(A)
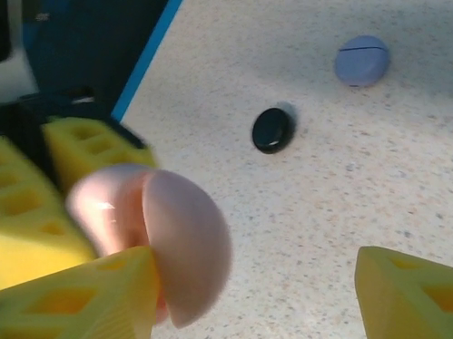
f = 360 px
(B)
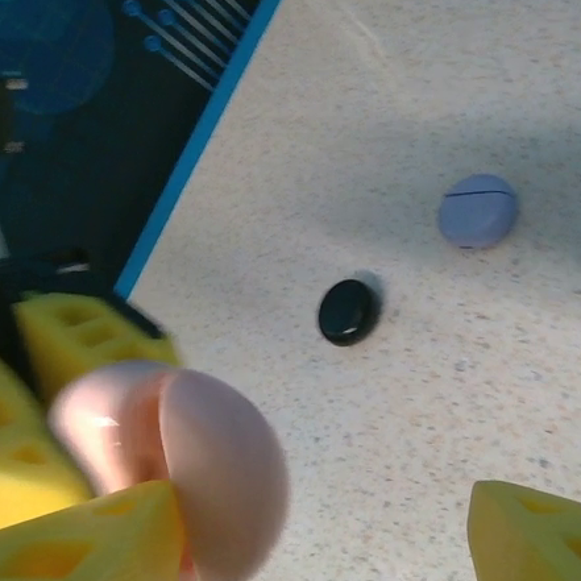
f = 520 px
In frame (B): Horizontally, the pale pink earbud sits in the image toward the left.
